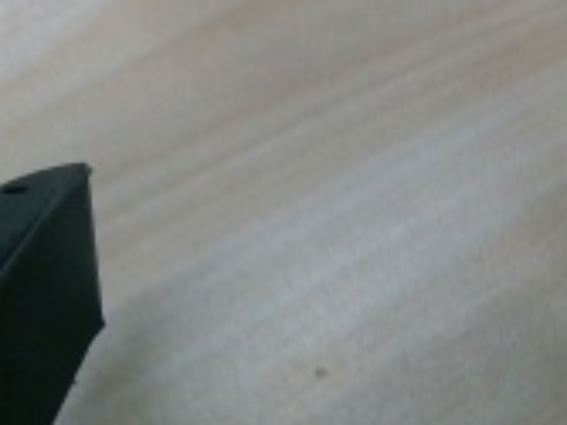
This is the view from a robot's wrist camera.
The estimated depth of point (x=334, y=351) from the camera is 4 inches.
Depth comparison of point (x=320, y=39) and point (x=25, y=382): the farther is point (x=320, y=39).
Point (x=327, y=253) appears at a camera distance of 5 inches.
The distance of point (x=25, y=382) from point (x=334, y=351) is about 2 inches.
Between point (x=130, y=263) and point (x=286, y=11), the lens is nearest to point (x=130, y=263).
